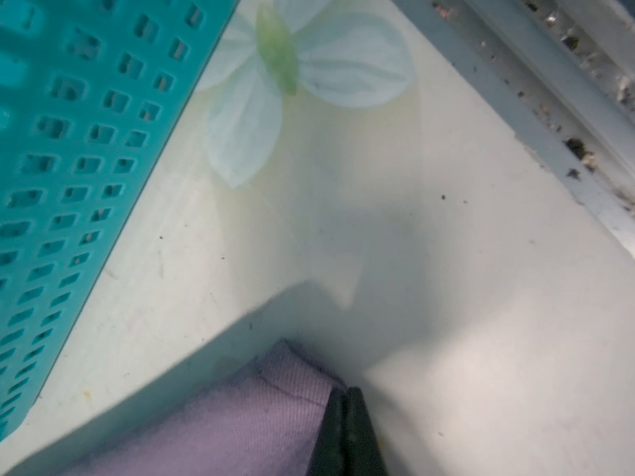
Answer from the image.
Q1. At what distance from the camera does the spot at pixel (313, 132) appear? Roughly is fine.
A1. 104 millimeters.

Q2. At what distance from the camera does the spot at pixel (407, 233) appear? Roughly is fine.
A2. 97 millimeters.

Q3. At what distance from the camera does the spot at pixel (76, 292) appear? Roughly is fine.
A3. 130 millimeters.

